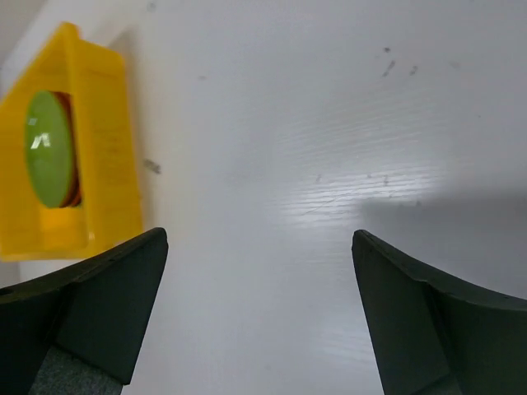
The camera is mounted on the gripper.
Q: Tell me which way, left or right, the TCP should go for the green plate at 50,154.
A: left
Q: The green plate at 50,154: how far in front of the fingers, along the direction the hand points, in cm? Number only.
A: 21.3
